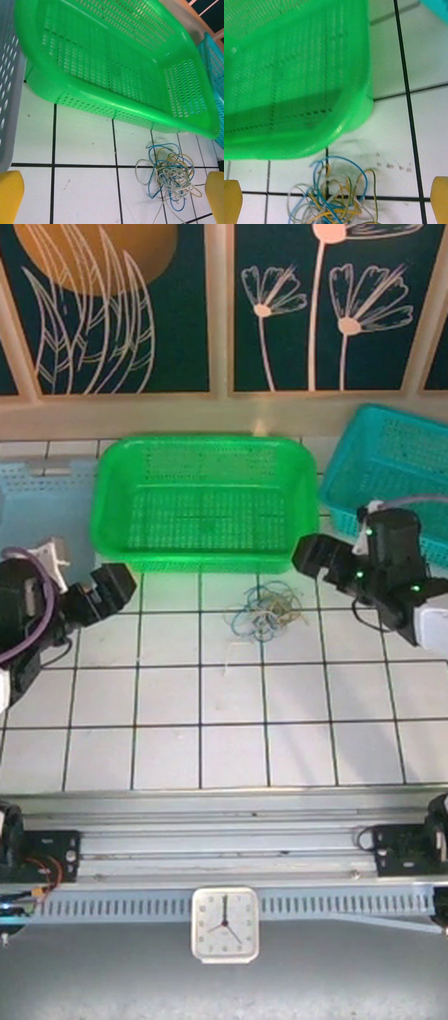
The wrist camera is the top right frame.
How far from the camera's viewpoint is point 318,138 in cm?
14.6

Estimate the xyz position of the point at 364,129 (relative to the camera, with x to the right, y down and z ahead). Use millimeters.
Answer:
(31, 19, 232)

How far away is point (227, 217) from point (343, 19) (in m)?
0.27

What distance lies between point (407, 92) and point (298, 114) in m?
0.14

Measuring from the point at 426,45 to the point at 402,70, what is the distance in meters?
0.03

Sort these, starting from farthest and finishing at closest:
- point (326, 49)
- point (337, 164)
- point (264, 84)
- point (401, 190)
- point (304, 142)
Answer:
1. point (264, 84)
2. point (326, 49)
3. point (337, 164)
4. point (401, 190)
5. point (304, 142)

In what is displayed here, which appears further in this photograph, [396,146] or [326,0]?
[326,0]

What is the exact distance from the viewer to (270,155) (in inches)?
6.47

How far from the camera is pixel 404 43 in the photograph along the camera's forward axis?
9.12 inches

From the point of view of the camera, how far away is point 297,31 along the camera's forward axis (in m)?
0.33

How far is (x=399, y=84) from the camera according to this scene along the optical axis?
0.22m

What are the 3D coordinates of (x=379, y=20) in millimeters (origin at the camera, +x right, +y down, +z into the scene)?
(52, -111, 257)

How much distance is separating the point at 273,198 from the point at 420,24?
275mm

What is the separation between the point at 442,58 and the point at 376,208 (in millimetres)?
157

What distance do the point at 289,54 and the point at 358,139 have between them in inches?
7.07

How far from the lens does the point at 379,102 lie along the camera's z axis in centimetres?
23.1

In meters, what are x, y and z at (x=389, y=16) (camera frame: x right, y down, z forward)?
(0.063, -0.112, 0.251)

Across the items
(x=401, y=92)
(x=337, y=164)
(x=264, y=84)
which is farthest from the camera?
(x=264, y=84)

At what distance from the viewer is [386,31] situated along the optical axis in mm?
248

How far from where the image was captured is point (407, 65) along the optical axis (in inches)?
8.80

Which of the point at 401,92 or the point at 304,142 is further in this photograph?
the point at 401,92

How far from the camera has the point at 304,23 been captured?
1.067 ft
